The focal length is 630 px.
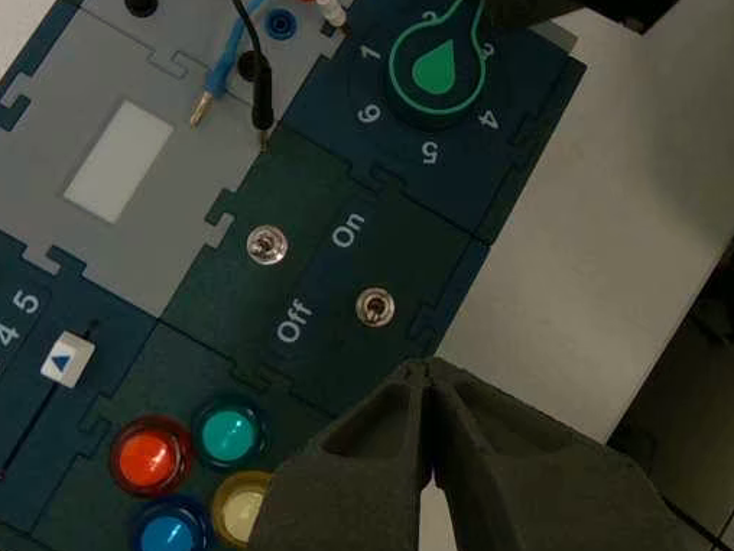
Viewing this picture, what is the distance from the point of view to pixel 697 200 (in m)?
0.385

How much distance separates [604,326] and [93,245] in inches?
11.16

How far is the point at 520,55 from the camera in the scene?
289 mm

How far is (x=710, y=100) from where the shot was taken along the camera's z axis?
0.391m

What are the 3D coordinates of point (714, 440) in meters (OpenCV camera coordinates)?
(0.289, 0.137, 0.510)

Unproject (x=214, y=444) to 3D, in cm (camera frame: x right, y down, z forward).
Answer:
(-6.1, 6.9, 25.5)

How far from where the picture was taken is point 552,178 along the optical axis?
1.240ft

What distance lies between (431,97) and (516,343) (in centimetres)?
16.8

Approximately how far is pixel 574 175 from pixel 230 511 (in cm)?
27.0

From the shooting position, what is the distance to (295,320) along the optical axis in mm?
271

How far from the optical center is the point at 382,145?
0.280m

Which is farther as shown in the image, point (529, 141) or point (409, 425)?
point (529, 141)

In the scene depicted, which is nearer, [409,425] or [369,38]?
[409,425]

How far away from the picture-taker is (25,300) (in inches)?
10.32

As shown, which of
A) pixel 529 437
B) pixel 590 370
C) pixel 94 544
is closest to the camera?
pixel 529 437

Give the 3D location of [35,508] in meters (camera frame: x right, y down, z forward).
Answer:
(-0.133, 0.094, 0.255)

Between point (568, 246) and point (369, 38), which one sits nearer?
point (369, 38)

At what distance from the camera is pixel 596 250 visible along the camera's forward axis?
377 mm

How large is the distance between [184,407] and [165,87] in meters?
0.138

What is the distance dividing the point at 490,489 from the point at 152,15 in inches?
10.35

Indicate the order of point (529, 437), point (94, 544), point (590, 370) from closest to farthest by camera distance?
point (529, 437)
point (94, 544)
point (590, 370)

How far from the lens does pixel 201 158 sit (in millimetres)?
274

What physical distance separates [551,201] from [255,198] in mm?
191
